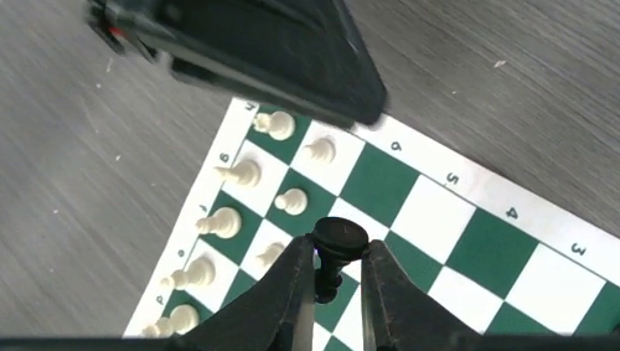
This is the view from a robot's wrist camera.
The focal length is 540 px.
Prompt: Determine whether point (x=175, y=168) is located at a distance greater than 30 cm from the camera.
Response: yes

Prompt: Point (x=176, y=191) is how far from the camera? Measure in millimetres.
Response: Approximately 372 mm.

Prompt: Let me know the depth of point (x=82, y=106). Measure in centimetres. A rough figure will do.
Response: That's 41 cm.

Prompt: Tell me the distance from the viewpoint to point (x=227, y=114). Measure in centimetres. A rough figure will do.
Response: About 35 cm.

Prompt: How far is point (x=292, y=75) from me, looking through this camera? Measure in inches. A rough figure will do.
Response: I'd say 7 in.

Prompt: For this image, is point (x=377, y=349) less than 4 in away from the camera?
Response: yes

